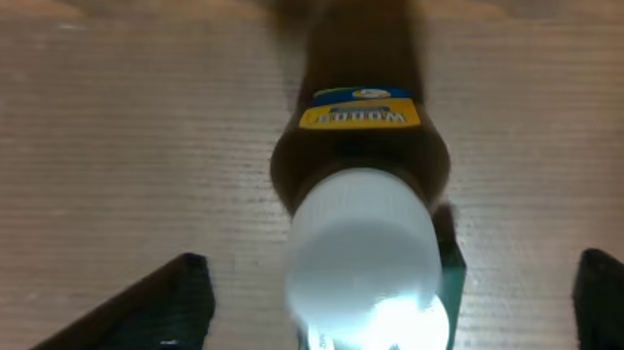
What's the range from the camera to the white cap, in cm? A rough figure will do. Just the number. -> 9
